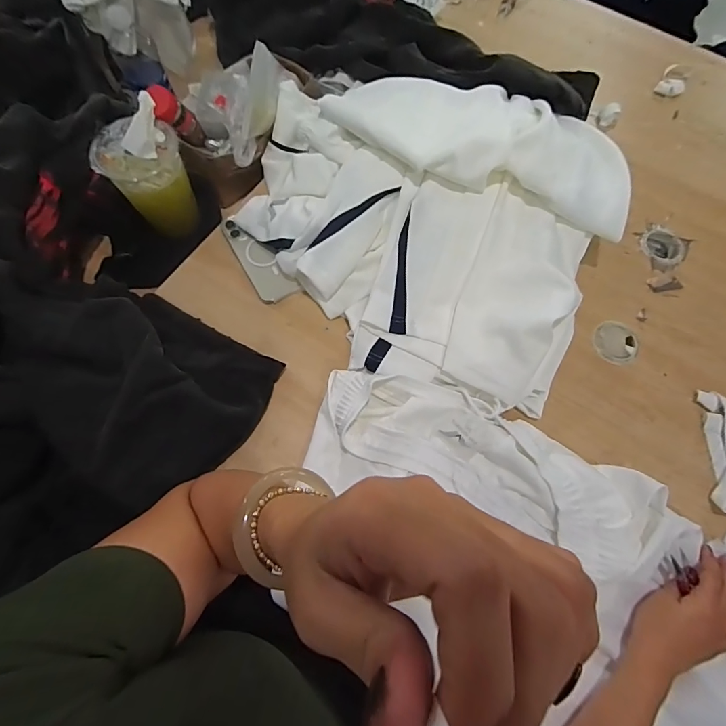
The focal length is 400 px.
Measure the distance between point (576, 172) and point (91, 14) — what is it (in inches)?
28.82

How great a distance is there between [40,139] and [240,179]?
271 millimetres

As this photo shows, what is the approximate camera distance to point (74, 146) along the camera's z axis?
0.598 m

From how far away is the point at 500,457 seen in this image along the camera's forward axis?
480 mm

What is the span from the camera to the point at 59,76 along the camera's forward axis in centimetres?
70.7

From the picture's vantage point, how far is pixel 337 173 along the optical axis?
23.00 inches

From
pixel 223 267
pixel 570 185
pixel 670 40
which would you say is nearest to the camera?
pixel 570 185

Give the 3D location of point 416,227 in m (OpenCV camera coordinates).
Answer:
(0.071, -0.181, 0.538)

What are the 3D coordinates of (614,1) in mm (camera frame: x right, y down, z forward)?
(915, -1316, 1458)

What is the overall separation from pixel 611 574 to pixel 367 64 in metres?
0.819

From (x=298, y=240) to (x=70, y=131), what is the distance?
39.2 cm

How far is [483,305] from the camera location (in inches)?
20.49

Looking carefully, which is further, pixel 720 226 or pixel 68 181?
pixel 720 226

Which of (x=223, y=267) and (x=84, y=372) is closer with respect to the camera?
(x=84, y=372)

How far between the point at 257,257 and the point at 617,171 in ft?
1.725

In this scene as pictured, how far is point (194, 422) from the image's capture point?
49.6 cm

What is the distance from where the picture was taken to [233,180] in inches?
25.91

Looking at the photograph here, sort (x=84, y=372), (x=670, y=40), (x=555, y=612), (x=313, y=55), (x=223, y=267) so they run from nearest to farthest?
(x=555, y=612) → (x=84, y=372) → (x=223, y=267) → (x=313, y=55) → (x=670, y=40)

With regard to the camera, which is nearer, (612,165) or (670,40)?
(612,165)

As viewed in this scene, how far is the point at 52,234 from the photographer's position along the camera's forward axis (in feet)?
1.854

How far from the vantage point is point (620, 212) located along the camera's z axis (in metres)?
0.540

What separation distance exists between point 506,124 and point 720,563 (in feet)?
1.932

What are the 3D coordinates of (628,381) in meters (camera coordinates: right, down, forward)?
(0.368, 0.026, 0.555)
